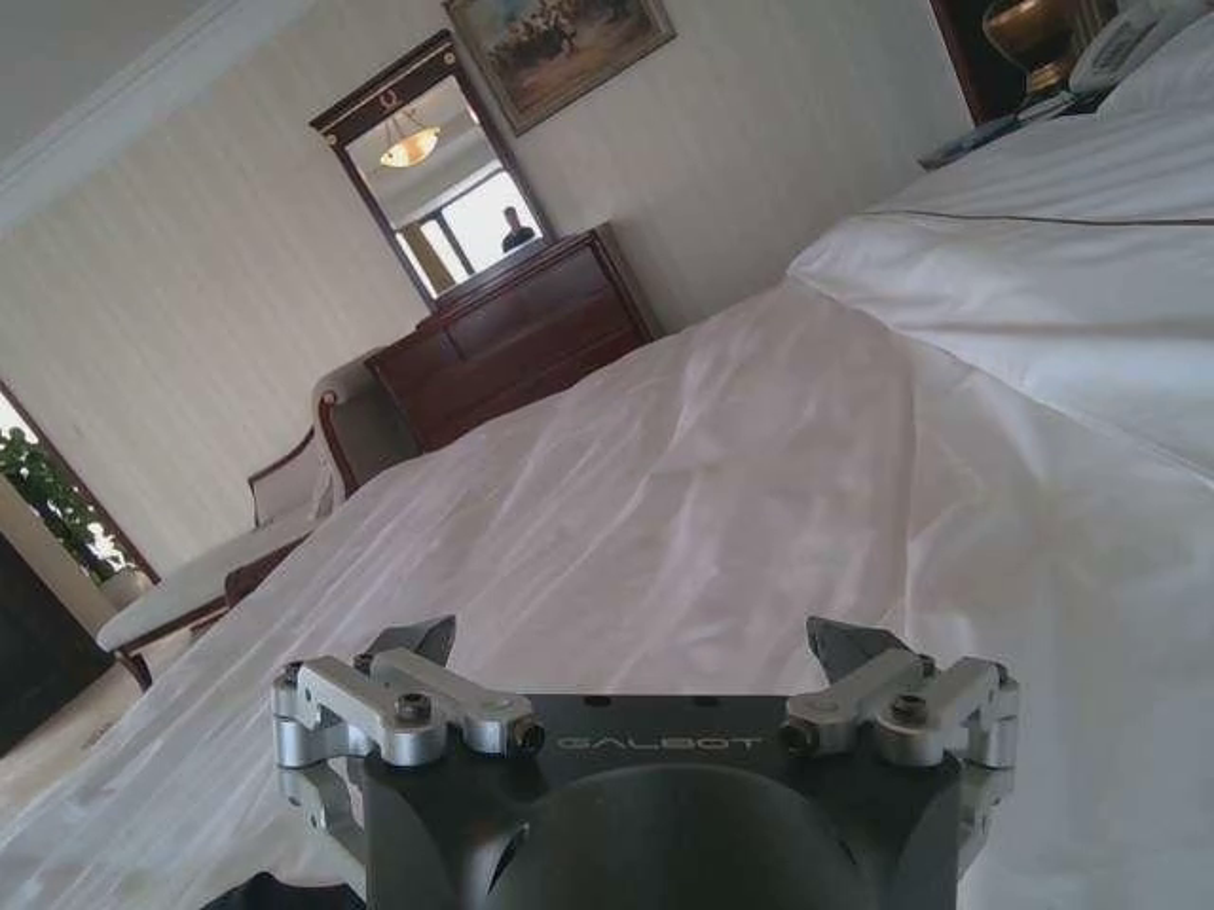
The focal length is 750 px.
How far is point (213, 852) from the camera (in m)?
0.580
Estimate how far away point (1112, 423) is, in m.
0.440
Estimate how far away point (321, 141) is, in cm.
336.4
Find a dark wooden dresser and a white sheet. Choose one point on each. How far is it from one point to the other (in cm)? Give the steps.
Dark wooden dresser: at (528, 330), depth ≈ 309.9 cm
White sheet: at (642, 531), depth ≈ 70.8 cm
Gap in the image plane ≈ 69.7 cm
Depth gap = 309.9 − 70.8 = 239.1 cm
Distance = √(gap in the image plane² + depth gap²) = √(69.7² + 239.1²) = 249.1 cm
